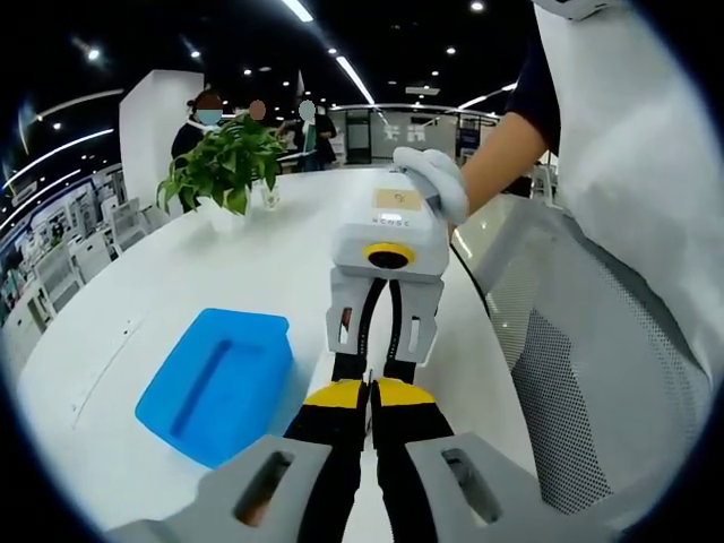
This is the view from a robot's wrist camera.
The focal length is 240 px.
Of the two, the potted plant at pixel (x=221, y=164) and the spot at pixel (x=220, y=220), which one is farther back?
spot at pixel (x=220, y=220)
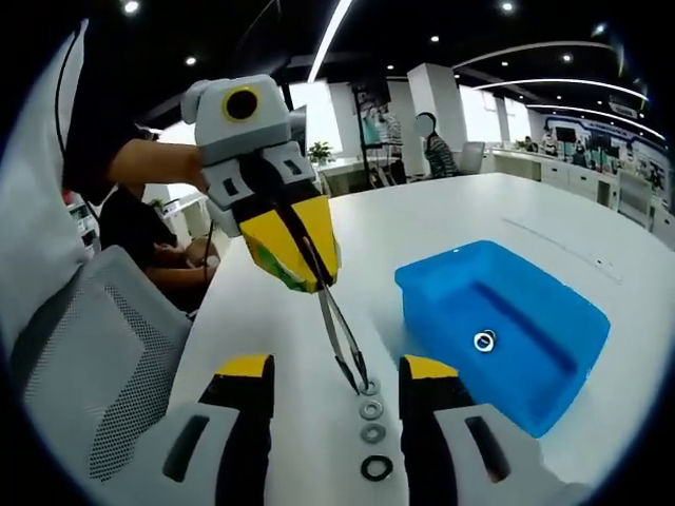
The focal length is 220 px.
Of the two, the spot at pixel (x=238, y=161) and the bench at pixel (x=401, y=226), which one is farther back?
bench at pixel (x=401, y=226)
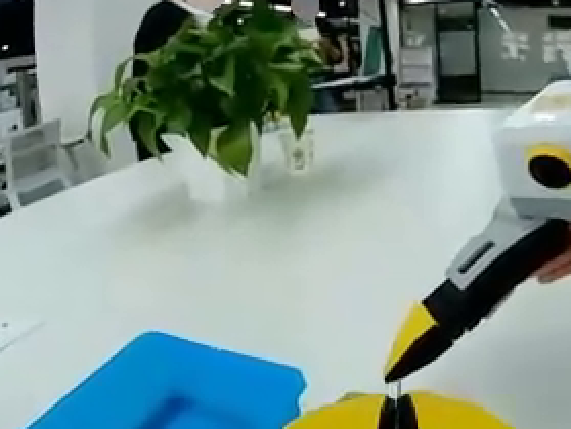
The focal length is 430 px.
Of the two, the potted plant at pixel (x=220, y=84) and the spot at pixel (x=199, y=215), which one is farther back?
spot at pixel (x=199, y=215)
